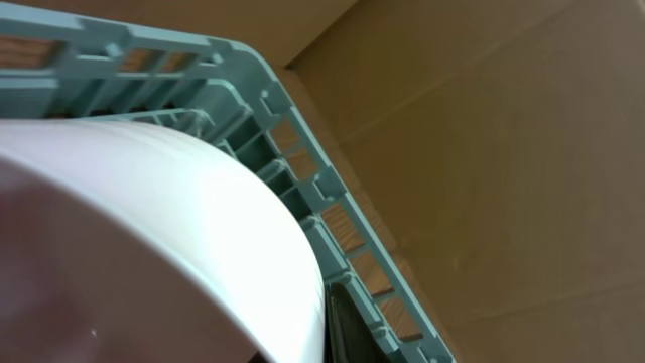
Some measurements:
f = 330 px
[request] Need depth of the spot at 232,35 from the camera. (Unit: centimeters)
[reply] 40.5 cm
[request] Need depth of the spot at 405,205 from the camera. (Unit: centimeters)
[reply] 53.6 cm
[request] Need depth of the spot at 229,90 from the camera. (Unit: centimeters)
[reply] 30.0 cm
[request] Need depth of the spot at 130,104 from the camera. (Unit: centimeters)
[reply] 24.4 cm
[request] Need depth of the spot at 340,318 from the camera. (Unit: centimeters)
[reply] 6.9 cm
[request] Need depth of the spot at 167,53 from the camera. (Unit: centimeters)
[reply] 22.1 cm
